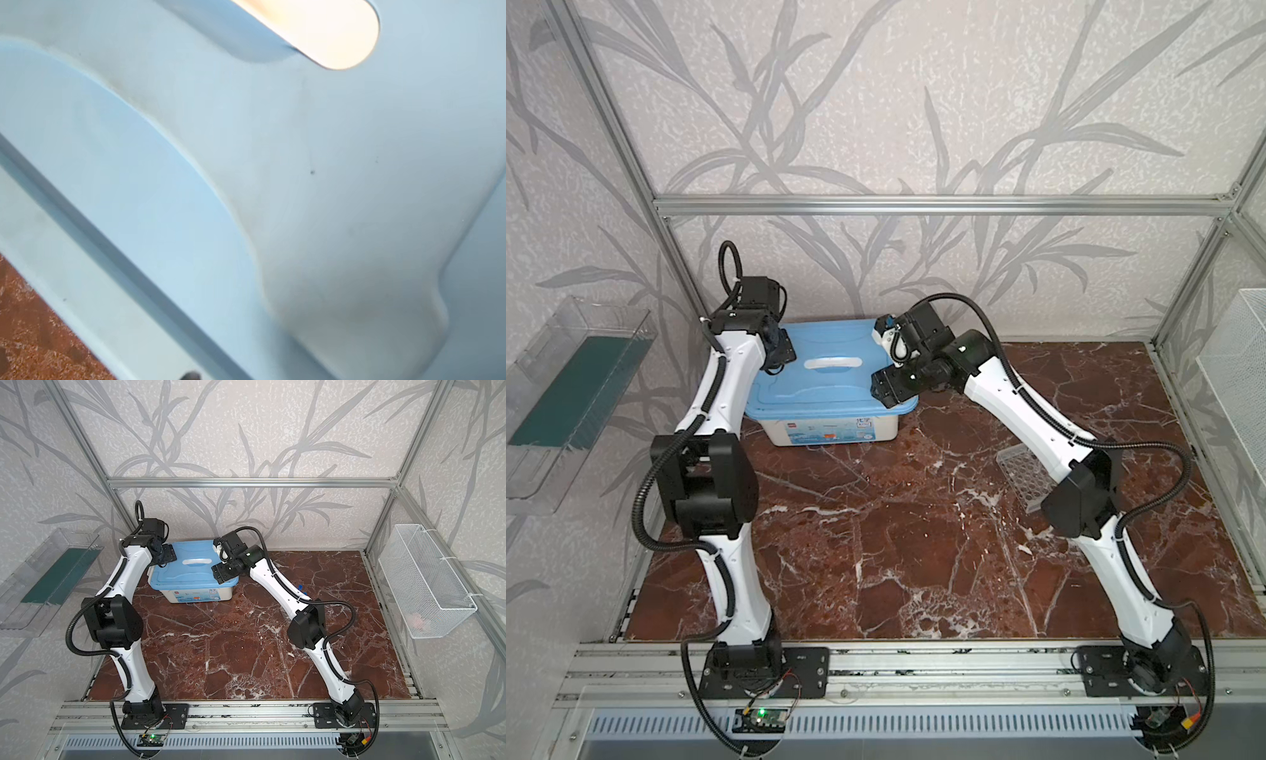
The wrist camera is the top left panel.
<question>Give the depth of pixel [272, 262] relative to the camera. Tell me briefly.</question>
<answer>About 5.2 inches.</answer>
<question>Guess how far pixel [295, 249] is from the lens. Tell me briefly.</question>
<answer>The camera is 5.1 inches from pixel [295, 249].</answer>
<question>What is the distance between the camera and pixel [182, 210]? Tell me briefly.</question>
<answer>It's about 5.7 inches away.</answer>
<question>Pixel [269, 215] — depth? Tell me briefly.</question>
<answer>Depth: 5.3 inches.</answer>
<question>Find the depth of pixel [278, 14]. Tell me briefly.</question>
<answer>The depth is 5.3 inches.</answer>
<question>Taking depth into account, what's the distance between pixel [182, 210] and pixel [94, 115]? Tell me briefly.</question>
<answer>Best guess: 2.0 inches.</answer>
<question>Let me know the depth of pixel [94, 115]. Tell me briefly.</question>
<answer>Close to 6.4 inches.</answer>
